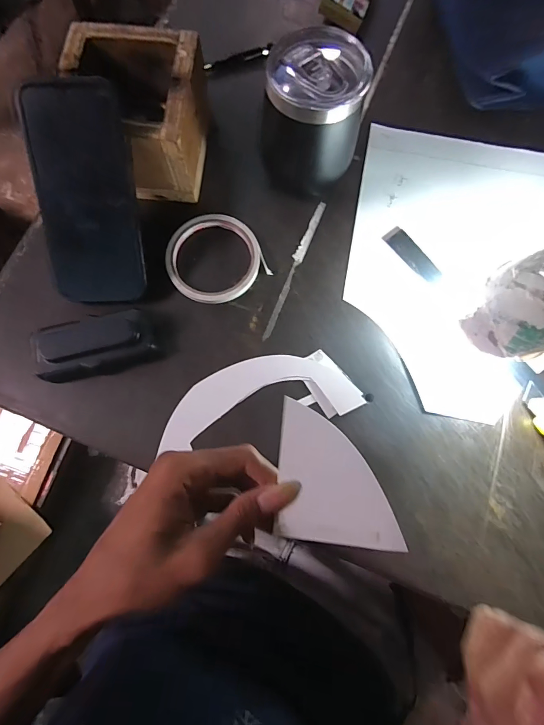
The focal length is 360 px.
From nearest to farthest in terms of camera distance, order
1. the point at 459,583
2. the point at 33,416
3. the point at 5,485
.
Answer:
1. the point at 459,583
2. the point at 33,416
3. the point at 5,485

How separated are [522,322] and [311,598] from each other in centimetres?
37.4

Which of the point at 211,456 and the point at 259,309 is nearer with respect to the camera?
the point at 211,456

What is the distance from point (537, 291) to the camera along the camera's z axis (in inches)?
9.07

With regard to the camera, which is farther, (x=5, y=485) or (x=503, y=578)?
(x=5, y=485)

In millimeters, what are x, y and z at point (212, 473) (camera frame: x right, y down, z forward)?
(-37, 69, 219)

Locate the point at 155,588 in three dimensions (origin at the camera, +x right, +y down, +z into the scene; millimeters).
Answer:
(-62, 119, 187)

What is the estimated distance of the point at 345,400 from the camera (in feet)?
1.059

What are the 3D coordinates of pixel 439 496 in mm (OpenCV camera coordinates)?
(145, 116, 310)

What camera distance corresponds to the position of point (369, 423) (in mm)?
322

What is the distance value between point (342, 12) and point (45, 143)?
1.192 ft

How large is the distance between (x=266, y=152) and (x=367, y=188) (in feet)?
0.374

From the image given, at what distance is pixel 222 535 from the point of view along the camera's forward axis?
208 millimetres

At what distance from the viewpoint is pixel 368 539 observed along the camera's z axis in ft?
0.759

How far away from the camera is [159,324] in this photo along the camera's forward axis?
33.0 centimetres

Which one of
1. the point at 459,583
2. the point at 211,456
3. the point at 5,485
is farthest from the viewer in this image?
the point at 5,485

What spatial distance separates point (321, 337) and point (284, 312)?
4.3 centimetres

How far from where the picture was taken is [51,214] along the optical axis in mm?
305

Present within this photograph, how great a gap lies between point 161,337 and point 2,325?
0.153 meters

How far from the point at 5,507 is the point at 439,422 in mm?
1070

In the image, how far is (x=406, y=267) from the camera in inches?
14.01

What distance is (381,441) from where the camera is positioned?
31.8cm
